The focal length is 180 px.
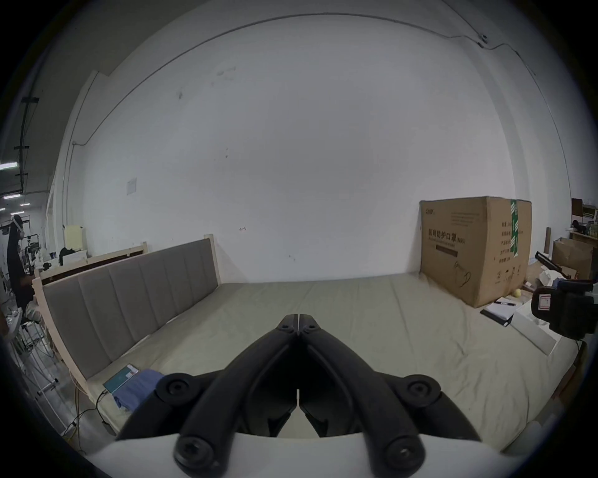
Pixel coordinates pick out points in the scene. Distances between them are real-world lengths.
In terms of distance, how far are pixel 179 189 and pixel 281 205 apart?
89.2 cm

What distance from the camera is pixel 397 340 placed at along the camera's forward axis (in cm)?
47.9

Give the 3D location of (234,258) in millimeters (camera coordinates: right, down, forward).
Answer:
(-472, 138, 1229)

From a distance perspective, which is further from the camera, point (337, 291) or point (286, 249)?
point (286, 249)

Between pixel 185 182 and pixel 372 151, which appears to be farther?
pixel 185 182

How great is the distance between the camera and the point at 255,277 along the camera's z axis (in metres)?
1.227

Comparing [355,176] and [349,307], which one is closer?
[349,307]

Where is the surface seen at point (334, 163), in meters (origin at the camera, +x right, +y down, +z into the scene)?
(0.222, -0.487, 1.053)

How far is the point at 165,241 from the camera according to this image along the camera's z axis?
1294 mm

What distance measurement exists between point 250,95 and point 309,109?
1.633 feet

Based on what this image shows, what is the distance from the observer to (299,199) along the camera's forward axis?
111.6 cm

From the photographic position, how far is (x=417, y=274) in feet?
3.357

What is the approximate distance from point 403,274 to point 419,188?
604mm

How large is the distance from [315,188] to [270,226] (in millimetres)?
382

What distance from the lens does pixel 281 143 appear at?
1.071m

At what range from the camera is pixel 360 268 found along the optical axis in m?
1.130

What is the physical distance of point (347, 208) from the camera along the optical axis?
1.088 metres
